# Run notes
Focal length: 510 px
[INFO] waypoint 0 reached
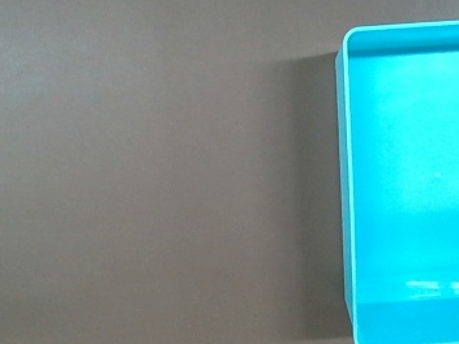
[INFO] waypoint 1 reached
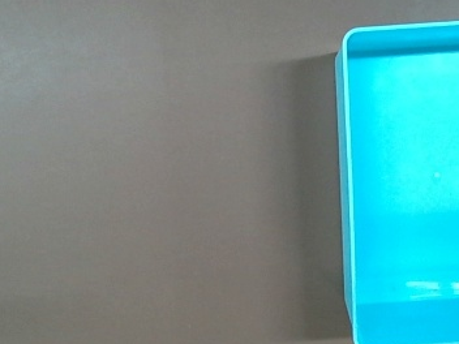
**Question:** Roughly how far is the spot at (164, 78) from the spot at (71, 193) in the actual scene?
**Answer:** Approximately 175mm.

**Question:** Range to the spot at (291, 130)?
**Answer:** Approximately 581mm.

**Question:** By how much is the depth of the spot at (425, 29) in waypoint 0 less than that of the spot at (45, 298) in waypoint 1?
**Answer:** 140mm.

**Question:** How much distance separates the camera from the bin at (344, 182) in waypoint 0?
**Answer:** Approximately 546mm.

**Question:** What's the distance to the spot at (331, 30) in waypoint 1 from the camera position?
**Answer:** Approximately 565mm.

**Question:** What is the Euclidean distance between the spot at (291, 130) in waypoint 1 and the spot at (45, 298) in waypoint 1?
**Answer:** Approximately 361mm.

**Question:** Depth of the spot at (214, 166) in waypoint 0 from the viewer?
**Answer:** Approximately 588mm.

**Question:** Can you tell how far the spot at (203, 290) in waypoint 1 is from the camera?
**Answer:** Approximately 608mm.

